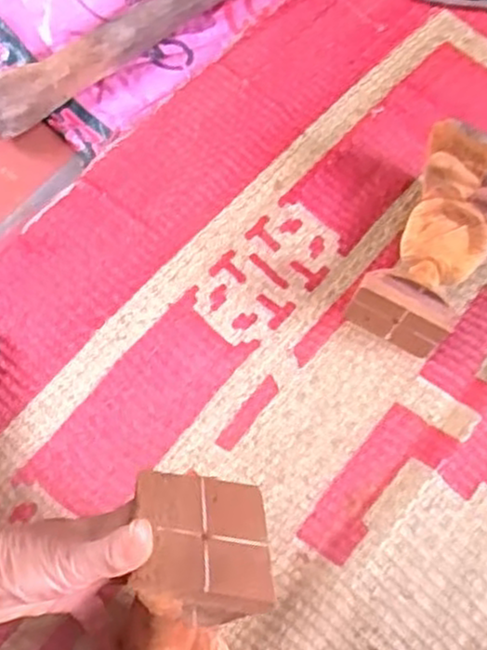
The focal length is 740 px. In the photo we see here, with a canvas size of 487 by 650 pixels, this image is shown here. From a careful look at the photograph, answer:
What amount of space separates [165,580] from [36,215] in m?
0.389

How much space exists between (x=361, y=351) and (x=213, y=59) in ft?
1.071

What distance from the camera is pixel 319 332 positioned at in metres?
0.639

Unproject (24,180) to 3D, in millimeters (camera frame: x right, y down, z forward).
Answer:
(-206, -136, 681)

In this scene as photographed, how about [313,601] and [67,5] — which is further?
[67,5]

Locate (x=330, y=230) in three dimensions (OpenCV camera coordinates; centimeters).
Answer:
(7.7, -8.5, 66.4)

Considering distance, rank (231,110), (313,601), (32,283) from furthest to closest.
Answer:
1. (231,110)
2. (32,283)
3. (313,601)

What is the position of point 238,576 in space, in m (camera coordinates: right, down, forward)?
(-0.003, 0.131, 0.391)

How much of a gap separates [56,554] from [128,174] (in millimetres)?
392

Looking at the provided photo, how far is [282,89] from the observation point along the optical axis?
0.714 metres

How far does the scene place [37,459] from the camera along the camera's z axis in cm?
58.7

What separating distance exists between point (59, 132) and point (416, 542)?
1.580 ft

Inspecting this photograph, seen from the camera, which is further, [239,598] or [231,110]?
[231,110]

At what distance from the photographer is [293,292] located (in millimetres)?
647

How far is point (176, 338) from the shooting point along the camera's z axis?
0.625 metres

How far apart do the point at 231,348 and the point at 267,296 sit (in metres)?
0.056

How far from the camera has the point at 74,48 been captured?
2.258 ft

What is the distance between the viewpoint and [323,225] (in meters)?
0.664

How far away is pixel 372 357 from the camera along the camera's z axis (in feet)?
2.081

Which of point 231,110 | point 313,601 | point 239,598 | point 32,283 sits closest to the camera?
point 239,598

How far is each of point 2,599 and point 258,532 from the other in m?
0.141

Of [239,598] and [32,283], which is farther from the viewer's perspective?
[32,283]

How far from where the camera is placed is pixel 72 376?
0.612 metres
